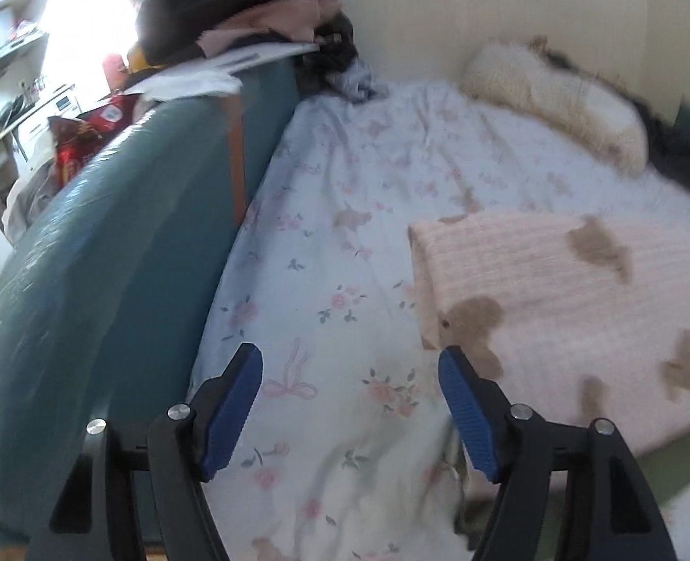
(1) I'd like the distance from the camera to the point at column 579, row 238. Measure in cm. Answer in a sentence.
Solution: Relative to the camera, the point at column 579, row 238 sits at a depth of 11.5 cm.
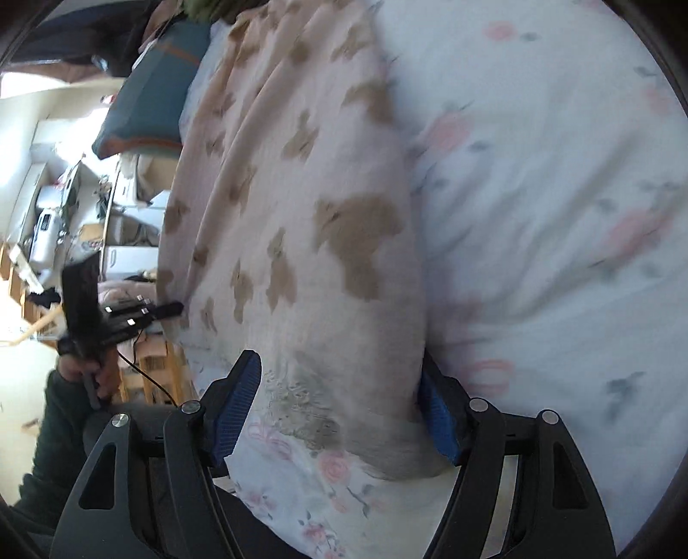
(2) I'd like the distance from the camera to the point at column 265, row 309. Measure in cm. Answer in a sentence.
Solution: Relative to the camera, the point at column 265, row 309 sits at a depth of 16.5 cm.
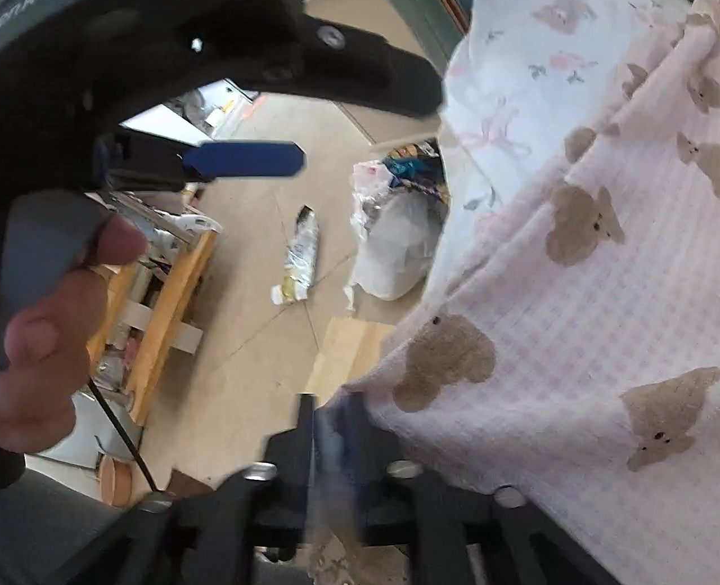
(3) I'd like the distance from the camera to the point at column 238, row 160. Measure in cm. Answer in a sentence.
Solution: Relative to the camera, the point at column 238, row 160 sits at a depth of 14.2 cm.
